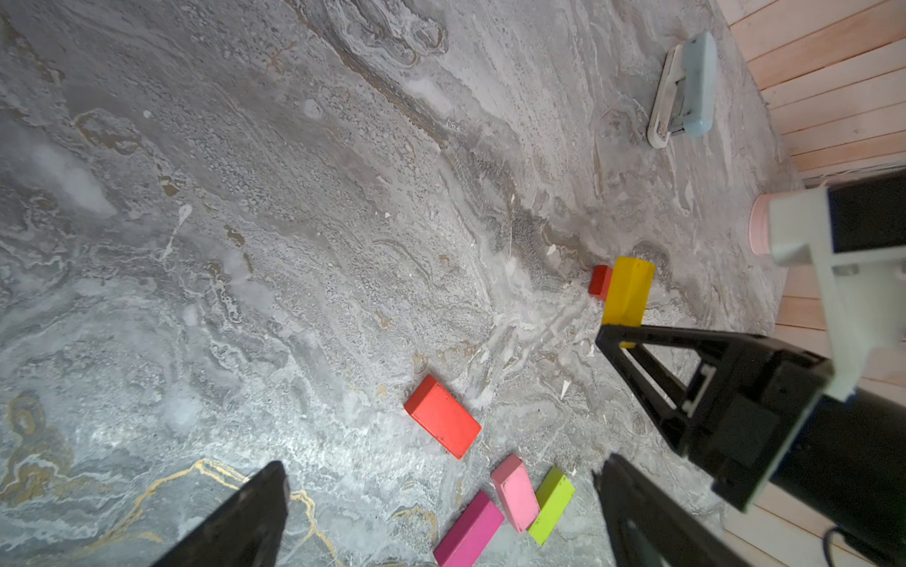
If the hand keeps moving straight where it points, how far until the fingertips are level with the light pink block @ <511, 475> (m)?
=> Around 0.113 m to go.
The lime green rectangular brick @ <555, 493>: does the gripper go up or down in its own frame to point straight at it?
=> For pointing at the lime green rectangular brick @ <555, 493>, the required vertical shift in the gripper's own frame is down.
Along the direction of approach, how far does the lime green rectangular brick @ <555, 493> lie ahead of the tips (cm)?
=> Looks like 12.5 cm.
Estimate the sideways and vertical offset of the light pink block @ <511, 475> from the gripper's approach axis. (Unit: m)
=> To line the gripper up with the light pink block @ <511, 475> in its own frame, it should move 0.057 m to the right and 0.167 m down.
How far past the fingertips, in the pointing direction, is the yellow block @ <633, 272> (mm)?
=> The yellow block @ <633, 272> is 124 mm ahead.
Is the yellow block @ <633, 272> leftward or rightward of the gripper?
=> Right, judging by the image.
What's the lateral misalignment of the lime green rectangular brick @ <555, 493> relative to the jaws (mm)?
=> About 105 mm to the right.
